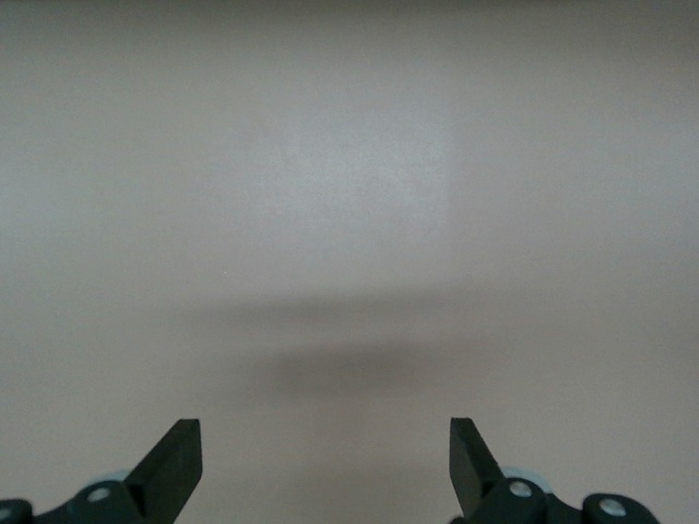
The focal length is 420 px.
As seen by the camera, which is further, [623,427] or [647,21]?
[623,427]

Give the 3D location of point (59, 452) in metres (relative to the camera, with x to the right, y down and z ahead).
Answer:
(-0.374, 0.237, 0.534)

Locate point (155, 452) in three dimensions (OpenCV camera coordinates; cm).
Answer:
(-5.9, 5.6, 12.6)

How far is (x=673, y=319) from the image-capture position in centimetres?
52.6

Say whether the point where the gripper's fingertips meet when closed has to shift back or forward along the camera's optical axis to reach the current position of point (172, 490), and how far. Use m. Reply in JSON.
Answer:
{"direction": "back", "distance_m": 0.037}

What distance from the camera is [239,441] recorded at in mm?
535

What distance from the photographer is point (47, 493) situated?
538 mm

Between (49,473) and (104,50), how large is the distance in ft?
1.733

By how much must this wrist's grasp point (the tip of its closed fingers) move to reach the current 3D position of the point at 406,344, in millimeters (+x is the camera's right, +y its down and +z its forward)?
(77, 34, 362)

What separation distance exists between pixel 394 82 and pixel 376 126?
0.055 m

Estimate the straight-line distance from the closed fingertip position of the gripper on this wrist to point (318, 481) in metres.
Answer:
0.434

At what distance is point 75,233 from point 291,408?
13.41 inches

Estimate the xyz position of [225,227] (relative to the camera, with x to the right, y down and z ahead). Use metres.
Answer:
(-0.154, -0.047, 0.512)

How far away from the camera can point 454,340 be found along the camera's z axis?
526 mm

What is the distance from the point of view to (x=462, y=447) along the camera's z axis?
0.427ft

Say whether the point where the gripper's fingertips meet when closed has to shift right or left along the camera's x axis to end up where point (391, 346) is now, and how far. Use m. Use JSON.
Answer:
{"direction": "right", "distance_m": 0.058}

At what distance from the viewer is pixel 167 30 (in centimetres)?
49.1

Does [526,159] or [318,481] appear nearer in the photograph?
[526,159]

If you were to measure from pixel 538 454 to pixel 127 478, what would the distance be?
55.2 centimetres

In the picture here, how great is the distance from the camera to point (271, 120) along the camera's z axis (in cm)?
50.1

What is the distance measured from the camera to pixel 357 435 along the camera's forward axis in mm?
535

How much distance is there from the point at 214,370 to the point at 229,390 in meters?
0.031

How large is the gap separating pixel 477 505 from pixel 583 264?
19.33 inches

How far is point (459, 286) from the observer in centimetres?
52.0
